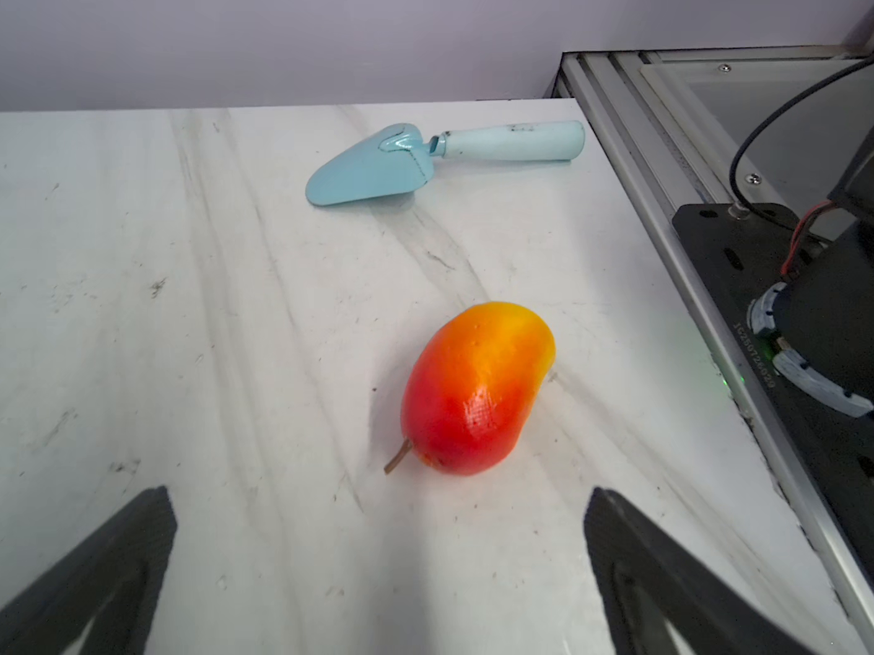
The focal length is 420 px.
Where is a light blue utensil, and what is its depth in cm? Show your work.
Pixel: (387, 166)
Edge pixels: (315, 173), (583, 128)
Apparent size = √((583 - 315)² + (173 - 128)²) = 272 px
Physical size ≈ 19.1 cm
Depth = focal length × physical size / apparent size = 420 × 19.1 / 272 = 29.5 cm
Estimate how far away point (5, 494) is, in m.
0.18
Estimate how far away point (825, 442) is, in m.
0.18
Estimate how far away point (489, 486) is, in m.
0.18
